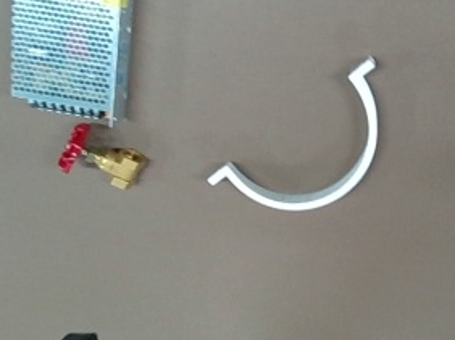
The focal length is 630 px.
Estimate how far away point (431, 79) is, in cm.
59.7
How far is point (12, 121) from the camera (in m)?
0.64
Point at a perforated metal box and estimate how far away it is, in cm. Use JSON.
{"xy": [71, 23], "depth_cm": 57.0}
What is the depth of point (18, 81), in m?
0.59
